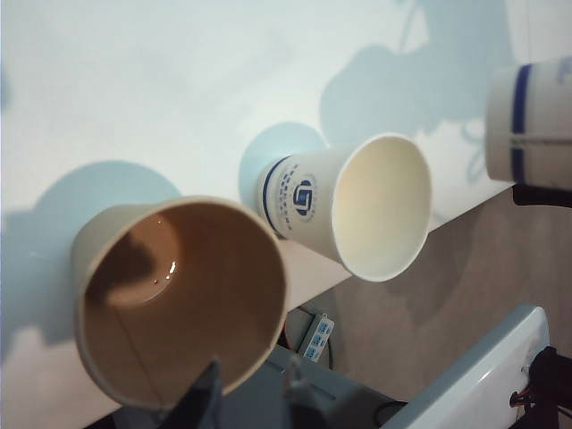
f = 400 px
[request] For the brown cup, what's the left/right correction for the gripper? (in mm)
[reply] 54 mm to the left.
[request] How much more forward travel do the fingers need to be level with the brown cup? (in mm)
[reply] 114 mm.
